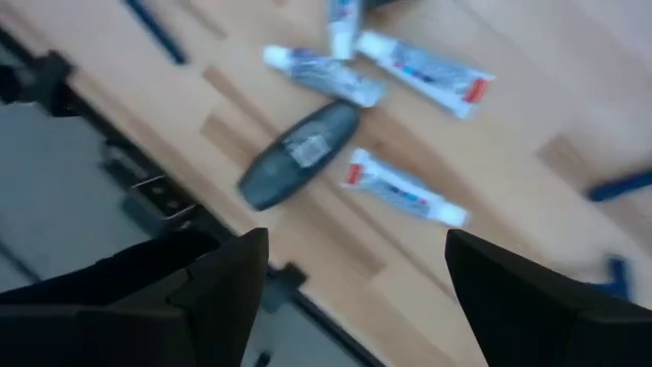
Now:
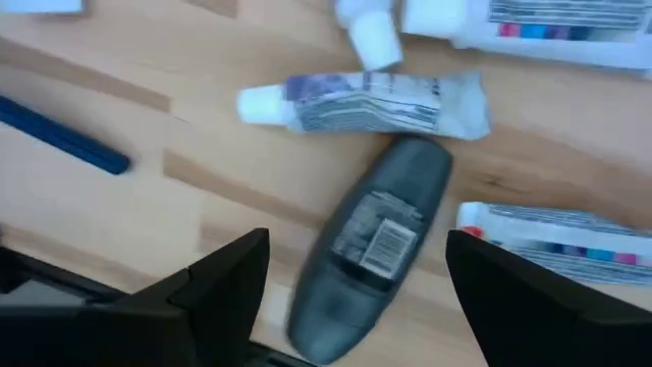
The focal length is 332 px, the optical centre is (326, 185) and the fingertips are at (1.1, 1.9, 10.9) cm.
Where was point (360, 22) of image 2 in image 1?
[338, 35]
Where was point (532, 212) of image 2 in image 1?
[390, 167]
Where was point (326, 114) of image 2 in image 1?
[306, 72]
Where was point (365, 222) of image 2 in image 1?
[304, 133]
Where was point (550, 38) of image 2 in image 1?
[414, 76]
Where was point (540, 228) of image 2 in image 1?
[390, 176]
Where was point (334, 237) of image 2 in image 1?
[285, 137]
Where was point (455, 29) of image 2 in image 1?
[378, 55]
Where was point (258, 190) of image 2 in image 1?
[252, 103]
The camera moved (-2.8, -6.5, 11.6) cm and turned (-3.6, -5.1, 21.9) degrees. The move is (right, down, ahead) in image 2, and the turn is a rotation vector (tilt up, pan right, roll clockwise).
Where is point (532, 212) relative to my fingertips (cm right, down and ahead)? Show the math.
In image 1: (390, 167)
Lens distortion: small
Corrected for the turn = (390, 167) rotated by (3.6, 5.1, -21.9) degrees = (405, 117)
Disparity in x = 405 − 532 = -127 px
Pixels from centre = 405 − 326 = 79 px
Depth = (focal length × move right − pixels from centre × move ahead) / disparity = (332 × (-2.8) − 79 × 11.6) / (-127) = (-929.6 − 916.4) / (-127) = -1846 / (-127) = 14.5 cm
Right of the camera = (x − centre x) × depth / focal length = (532 − 326) × 14.5 / 332 = 9.0 cm
Down from the camera = (y − centre y) × depth / focal length = (212 − 185) × 14.5 / 332 = 1.2 cm
Offset = (right, down, depth) − fingertips = (9.0, 1.2, 14.5) − (1.1, 1.9, 10.9) = (7.9, -0.7, 3.6) cm
Would the fingertips close on that exact spot? no
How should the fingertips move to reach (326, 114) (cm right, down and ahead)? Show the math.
In image 1: (306, 72)
Lens distortion: small
Corrected for the turn = (306, 72) rotated by (3.6, 5.1, -21.9) degrees = (289, 60)
Disparity in y = 60 − 114 = -54 px
Pixels from centre = 60 − 185 = -125 px
Depth = (focal length × move down − pixels from centre × move ahead) / disparity = (332 × (-6.5) − (-125) × 11.6) / (-54) = (-2158 − (-1450)) / (-54) = -708 / (-54) = 13.1 cm
Right of the camera = (x − centre x) × depth / focal length = (326 − 326) × 13.1 / 332 = 0.0 cm
Down from the camera = (y − centre y) × depth / focal length = (114 − 185) × 13.1 / 332 = -2.8 cm
Offset = (right, down, depth) − fingertips = (0.0, -2.8, 13.1) − (1.1, 1.9, 10.9) = (-1.1, -4.7, 2.2) cm
Would the fingertips close on that exact spot? no
